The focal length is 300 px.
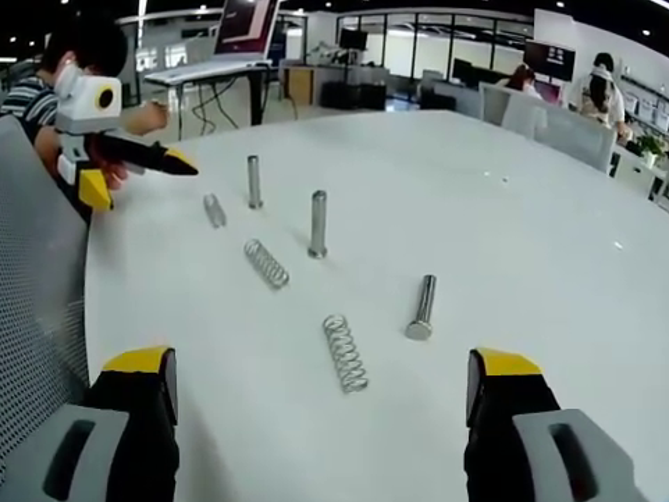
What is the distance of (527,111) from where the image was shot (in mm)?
875

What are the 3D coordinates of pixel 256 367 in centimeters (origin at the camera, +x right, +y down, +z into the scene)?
(-4.6, 7.2, 16.5)

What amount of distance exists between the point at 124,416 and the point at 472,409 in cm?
11.1

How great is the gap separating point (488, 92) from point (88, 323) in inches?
92.45

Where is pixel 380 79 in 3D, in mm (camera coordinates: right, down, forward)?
(856, -2958, 4488)

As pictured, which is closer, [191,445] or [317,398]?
[191,445]

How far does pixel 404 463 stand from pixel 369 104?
5.09m

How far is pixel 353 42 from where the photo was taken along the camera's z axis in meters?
4.00

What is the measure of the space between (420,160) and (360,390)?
1.430 ft

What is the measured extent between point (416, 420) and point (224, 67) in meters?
0.71

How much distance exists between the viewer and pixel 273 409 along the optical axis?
0.14 meters

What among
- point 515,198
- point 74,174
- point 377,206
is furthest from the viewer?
point 515,198

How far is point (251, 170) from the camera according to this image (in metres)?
0.29

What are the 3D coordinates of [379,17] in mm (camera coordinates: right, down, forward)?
(958, -4403, 4278)

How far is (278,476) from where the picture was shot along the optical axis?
11.2cm

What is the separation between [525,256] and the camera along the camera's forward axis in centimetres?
27.2

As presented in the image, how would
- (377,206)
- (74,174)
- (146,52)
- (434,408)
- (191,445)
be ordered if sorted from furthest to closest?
1. (146,52)
2. (377,206)
3. (74,174)
4. (434,408)
5. (191,445)

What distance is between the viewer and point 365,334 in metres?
0.19

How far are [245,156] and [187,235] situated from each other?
0.797ft

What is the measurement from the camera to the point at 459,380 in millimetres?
162

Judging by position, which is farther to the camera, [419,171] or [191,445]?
[419,171]

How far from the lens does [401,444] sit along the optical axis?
0.426 feet
